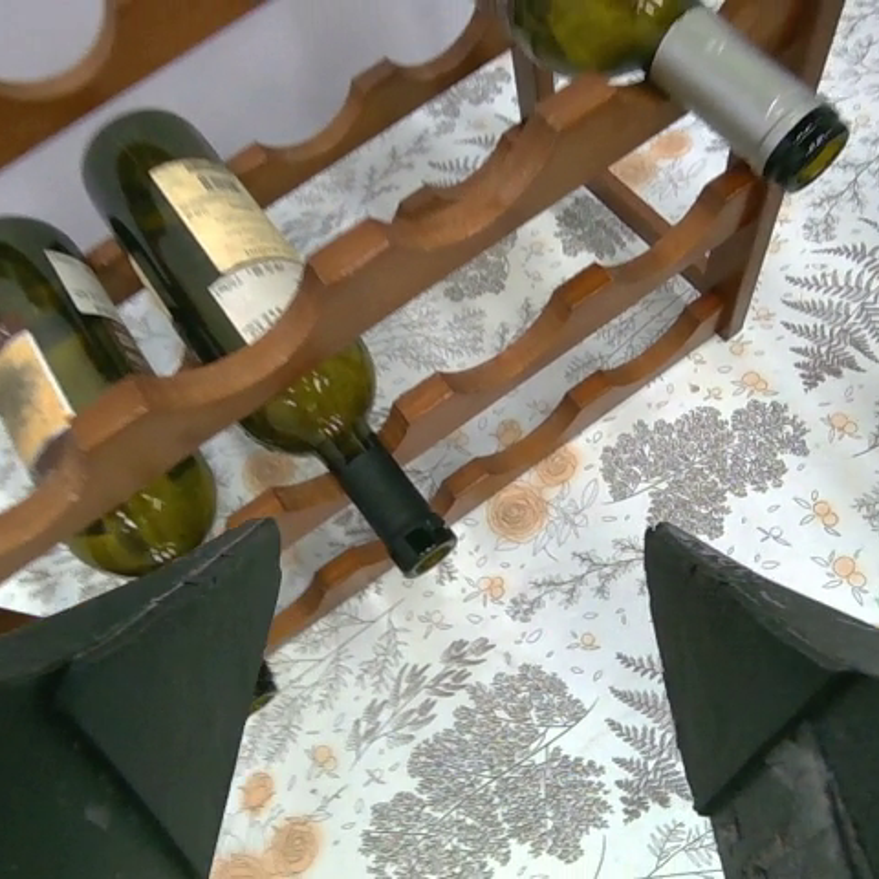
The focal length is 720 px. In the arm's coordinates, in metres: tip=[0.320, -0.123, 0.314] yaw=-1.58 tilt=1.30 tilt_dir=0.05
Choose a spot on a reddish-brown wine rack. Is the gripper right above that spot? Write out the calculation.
Reddish-brown wine rack: pixel (581, 127)
Spot straight below the gripper: (559, 691)
Error right in the image ~ 0.033 m
Error up in the image ~ 0.162 m
Image right, in the arm's axes = (cos(yaw), sin(yaw)) = (cos(-1.58), sin(-1.58)) = (-0.009, -1.000)
Image up, in the arm's axes = (-sin(yaw), cos(yaw)) = (1.000, -0.009)
Move = error right * image right + error up * image up = 0.033 * (-0.009, -1.000) + 0.162 * (1.000, -0.009) = (0.162, -0.034) m
Goal = tip + move = (0.320, -0.123) + (0.162, -0.034) = (0.482, -0.157) m
Distance to move = sqrt(0.162**2 + (-0.034)**2) = 0.166 m
Lined up (within 0.02 m)? 0.166 >= 0.02, so no
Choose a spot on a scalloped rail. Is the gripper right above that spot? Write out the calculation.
Scalloped rail: pixel (431, 411)
Spot straight below the gripper: (559, 691)
Error right in the image ~ -0.045 m
Error up in the image ~ 0.111 m
Image right, in the arm's axes = (cos(yaw), sin(yaw)) = (cos(-1.58), sin(-1.58)) = (-0.009, -1.000)
Image up, in the arm's axes = (-sin(yaw), cos(yaw)) = (1.000, -0.009)
Move = error right * image right + error up * image up = -0.045 * (-0.009, -1.000) + 0.111 * (1.000, -0.009) = (0.111, 0.044) m
Goal = tip + move = (0.320, -0.123) + (0.111, 0.044) = (0.431, -0.079) m
Distance to move = sqrt(0.111**2 + 0.044**2) = 0.119 m
Lined up (within 0.02 m)? 0.119 >= 0.02, so no
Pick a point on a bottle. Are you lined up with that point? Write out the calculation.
Bottle: pixel (44, 330)
Spot straight below the gripper: (559, 691)
Error right in the image ~ -0.229 m
Error up in the image ~ 0.148 m
Image right, in the arm's axes = (cos(yaw), sin(yaw)) = (cos(-1.58), sin(-1.58)) = (-0.009, -1.000)
Image up, in the arm's axes = (-sin(yaw), cos(yaw)) = (1.000, -0.009)
Move = error right * image right + error up * image up = -0.229 * (-0.009, -1.000) + 0.148 * (1.000, -0.009) = (0.150, 0.228) m
Goal = tip + move = (0.320, -0.123) + (0.150, 0.228) = (0.470, 0.105) m
Distance to move = sqrt(0.150**2 + 0.228**2) = 0.273 m
Lined up (within 0.02 m)? 0.273 >= 0.02, so no
